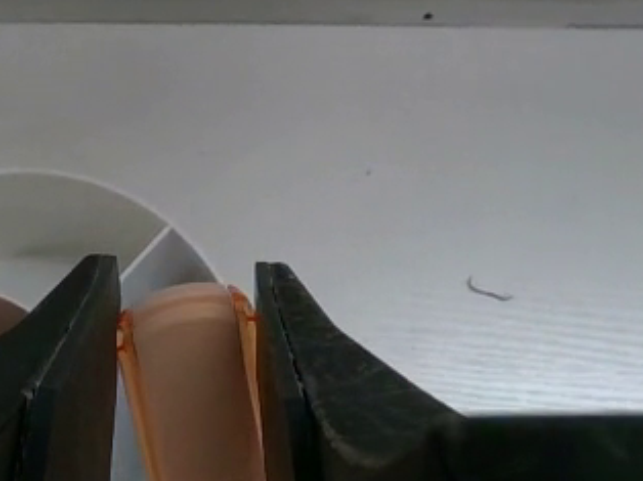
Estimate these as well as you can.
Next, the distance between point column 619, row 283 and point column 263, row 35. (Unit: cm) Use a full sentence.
The actual distance between point column 619, row 283 and point column 263, row 35 is close to 18.1 centimeters.
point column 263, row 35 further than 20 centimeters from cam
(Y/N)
Y
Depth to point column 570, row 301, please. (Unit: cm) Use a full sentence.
Looking through the camera, point column 570, row 301 is about 32.3 centimeters away.
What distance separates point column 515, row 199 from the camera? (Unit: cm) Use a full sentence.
The distance between the lens and point column 515, row 199 is 33.6 centimeters.
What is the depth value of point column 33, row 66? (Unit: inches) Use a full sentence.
The distance between the lens and point column 33, row 66 is 13.9 inches.
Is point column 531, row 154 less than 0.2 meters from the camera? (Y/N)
N
